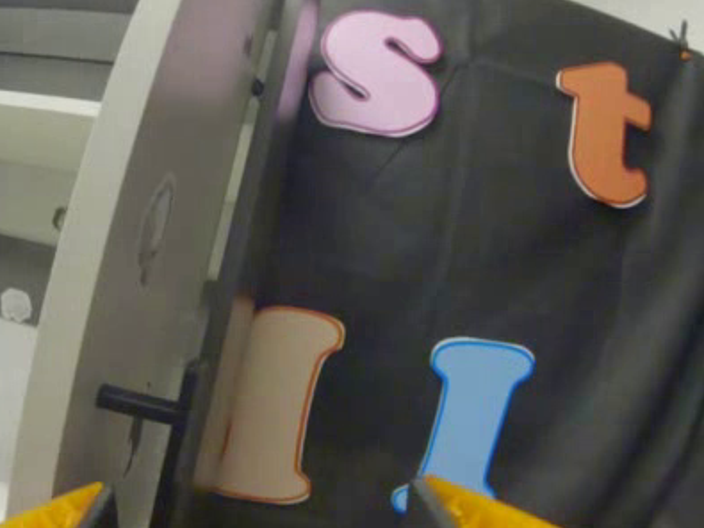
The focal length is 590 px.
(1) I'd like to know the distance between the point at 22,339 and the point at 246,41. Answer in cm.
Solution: 54.4
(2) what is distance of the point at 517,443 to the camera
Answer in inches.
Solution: 29.2
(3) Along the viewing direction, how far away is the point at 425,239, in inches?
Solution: 29.4
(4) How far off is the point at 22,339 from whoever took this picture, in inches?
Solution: 25.2
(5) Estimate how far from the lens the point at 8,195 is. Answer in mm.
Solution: 653
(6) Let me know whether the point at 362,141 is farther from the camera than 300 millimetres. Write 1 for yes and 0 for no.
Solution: 1
